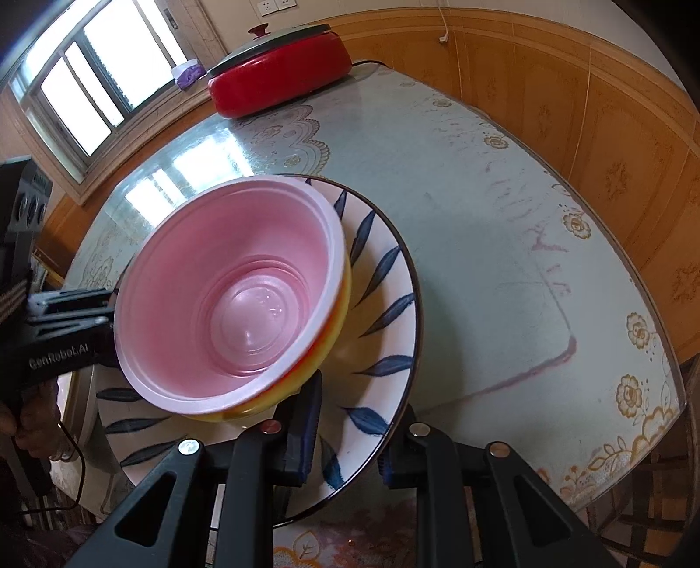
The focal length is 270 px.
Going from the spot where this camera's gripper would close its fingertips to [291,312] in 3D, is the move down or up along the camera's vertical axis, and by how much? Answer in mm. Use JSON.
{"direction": "up", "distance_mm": 33}

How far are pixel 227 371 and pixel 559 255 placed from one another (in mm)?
223

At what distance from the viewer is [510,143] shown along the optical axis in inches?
8.12

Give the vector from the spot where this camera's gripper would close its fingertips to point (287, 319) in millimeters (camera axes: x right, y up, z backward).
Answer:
(-30, 29, -7)

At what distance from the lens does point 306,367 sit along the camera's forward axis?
9.0cm

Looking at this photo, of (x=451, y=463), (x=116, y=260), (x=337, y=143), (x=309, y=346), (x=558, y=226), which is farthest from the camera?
(x=116, y=260)

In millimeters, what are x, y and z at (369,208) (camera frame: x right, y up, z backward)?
(12, 46, -122)

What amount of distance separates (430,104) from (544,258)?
283 millimetres

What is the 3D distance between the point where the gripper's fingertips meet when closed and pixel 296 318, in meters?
0.040

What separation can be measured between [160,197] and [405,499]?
540 millimetres

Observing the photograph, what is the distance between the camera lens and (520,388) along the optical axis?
11.5 cm

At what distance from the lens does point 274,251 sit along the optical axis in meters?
0.145

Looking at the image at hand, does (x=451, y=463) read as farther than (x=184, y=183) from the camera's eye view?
No

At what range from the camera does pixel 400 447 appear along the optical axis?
0.074m

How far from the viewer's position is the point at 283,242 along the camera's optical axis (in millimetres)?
140

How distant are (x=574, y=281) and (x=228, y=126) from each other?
65.1cm

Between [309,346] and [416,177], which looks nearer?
[309,346]

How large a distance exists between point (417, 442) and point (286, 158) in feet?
1.044

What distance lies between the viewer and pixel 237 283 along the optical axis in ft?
0.495

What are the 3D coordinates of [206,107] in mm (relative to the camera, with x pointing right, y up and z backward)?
(-728, 1045, -994)

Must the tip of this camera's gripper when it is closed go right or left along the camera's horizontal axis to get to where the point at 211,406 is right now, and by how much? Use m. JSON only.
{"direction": "left", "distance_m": 0.044}

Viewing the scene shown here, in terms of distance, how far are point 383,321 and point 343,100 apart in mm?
426

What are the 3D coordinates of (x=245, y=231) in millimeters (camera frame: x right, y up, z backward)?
(-57, 43, -143)

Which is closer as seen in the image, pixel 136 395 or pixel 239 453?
pixel 239 453

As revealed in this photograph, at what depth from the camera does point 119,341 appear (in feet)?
0.308

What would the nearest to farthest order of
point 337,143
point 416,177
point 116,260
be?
1. point 416,177
2. point 337,143
3. point 116,260

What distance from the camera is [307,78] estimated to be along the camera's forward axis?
374 millimetres
